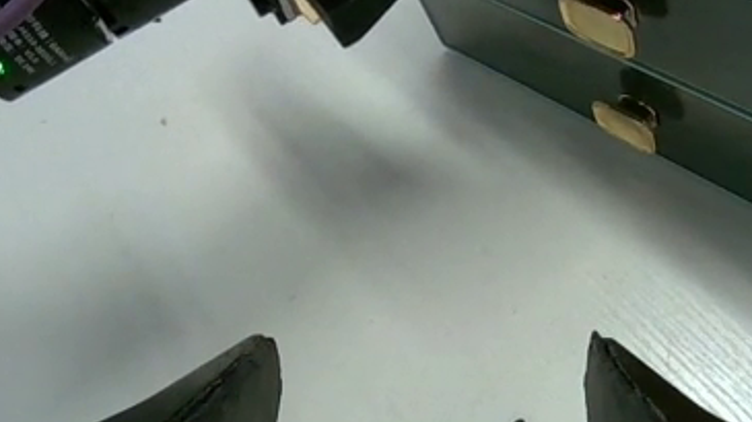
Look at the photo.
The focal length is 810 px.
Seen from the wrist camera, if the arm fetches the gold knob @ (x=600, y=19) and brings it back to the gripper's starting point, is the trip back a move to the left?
Yes
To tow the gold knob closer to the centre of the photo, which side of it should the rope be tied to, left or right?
Left
